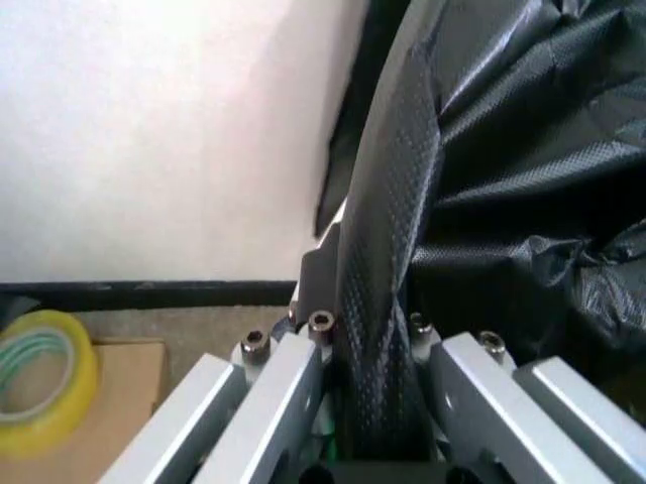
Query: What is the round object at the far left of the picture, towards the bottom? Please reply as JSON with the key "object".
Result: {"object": "roll of tape"}
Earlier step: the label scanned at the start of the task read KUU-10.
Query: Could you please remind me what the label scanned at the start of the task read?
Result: The label read KUU-10.
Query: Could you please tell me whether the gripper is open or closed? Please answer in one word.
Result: Closed
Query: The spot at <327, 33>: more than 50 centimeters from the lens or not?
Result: No
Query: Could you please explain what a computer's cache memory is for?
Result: Cache memory keeps frequently used data close to the processor so that it can be accessed more quickly.
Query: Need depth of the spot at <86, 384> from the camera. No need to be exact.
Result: 39 centimeters, roughly.
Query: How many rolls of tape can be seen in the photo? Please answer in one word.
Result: One
